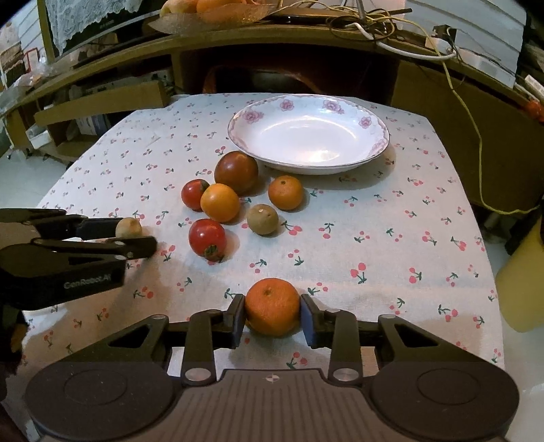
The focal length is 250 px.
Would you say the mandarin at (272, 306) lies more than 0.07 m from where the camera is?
yes
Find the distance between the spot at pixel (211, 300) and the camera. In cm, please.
Somewhere near 17.7 cm.
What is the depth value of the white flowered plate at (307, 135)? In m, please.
Looks like 0.293 m.
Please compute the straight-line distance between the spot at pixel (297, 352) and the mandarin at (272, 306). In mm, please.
I get 42 mm.
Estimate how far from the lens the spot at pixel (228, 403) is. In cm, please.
It's roughly 4.3 cm from the lens.
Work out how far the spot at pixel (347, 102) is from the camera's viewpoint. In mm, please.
Maybe 299 mm.
